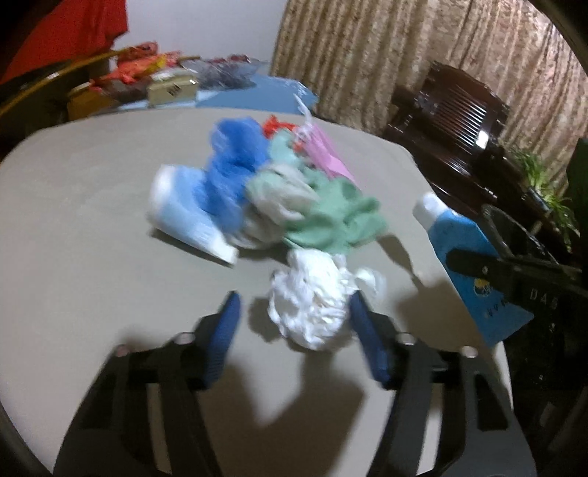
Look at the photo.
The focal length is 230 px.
What's the distance from my viewpoint to the crumpled white wad at pixel <316, 301>? A rough figure will do. ~11cm
What's the distance from my viewpoint to the point at <299, 236>? A rough figure will do. ~15cm
What's the distance from my viewpoint to the point at <427, 160>? A rough figure will do. ~102cm
What's the distance from my viewpoint to the point at <297, 368>? A rough figure will do. ~12cm
What's the distance from my viewpoint to the point at <378, 68>? A rough figure will do. ~147cm
What's the distance from my viewpoint to the point at <479, 159>? A rough figure will do. ~114cm
